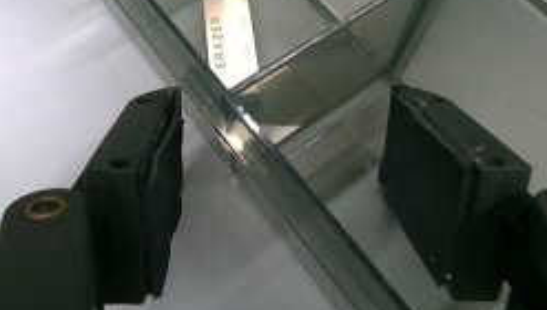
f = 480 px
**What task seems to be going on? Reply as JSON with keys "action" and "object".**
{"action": "reaching to grasp", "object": "clear container"}

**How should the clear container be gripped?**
Close the padded jaws gently on its rim or wall, so the hard plastic doesn't crack or slip.

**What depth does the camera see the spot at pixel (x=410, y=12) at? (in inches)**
3.6

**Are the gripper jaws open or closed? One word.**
Open

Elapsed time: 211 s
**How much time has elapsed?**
211 seconds

